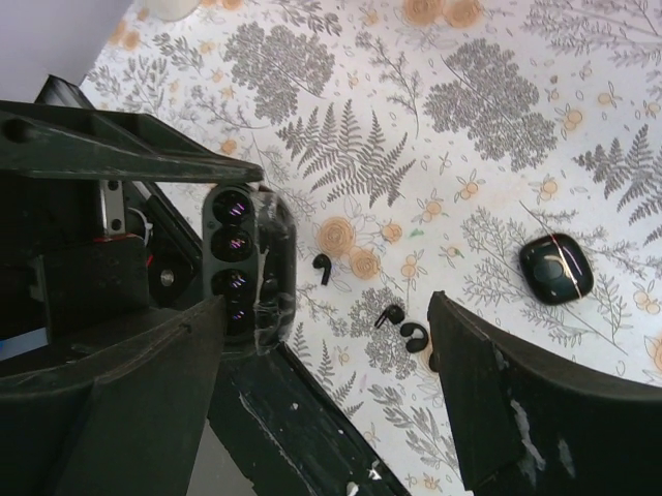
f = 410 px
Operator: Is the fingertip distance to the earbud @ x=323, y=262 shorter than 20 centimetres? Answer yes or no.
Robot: No
